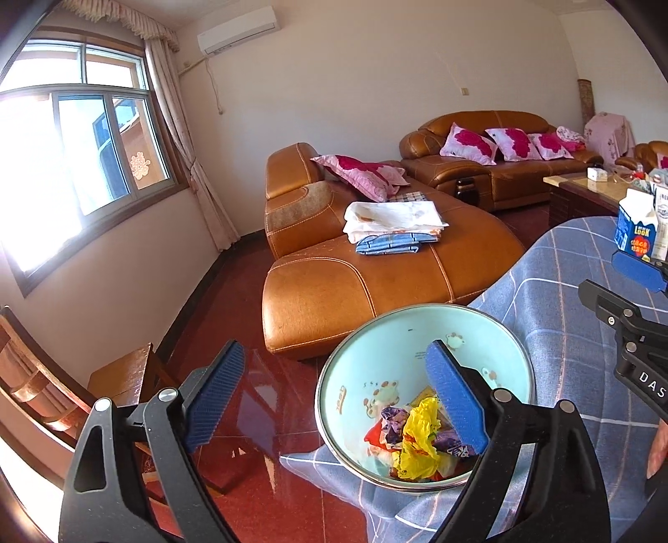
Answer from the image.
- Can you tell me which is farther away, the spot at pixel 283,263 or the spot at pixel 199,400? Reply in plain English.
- The farther one is the spot at pixel 283,263.
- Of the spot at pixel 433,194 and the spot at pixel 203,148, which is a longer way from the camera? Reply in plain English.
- The spot at pixel 203,148, it's more distant.
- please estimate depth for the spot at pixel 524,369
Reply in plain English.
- 186 millimeters, roughly.
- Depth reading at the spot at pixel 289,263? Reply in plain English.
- Around 1024 millimeters.
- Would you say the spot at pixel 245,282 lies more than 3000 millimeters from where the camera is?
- no
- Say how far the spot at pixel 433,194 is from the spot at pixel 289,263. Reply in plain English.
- Around 936 millimeters, point to point.
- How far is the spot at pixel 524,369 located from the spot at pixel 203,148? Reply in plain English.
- It's about 2860 millimeters.
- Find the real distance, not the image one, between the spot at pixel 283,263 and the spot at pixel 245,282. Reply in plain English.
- Estimated: 1072 millimeters.
